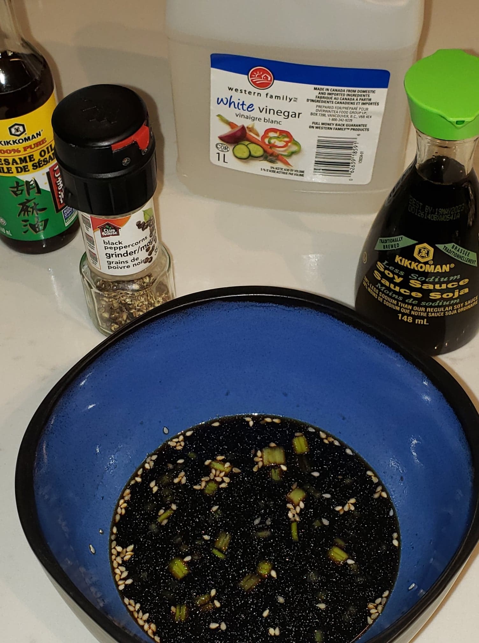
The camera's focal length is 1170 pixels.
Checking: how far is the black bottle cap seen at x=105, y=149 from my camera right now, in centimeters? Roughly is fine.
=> 53 cm
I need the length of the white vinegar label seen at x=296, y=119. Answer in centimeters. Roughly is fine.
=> 9 cm
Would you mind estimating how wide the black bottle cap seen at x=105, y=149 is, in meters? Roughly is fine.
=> 0.05 m
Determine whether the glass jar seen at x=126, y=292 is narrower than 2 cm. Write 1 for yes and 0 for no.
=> 0
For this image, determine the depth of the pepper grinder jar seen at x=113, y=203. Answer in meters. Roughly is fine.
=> 0.55 m
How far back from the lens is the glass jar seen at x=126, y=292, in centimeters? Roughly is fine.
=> 61 cm
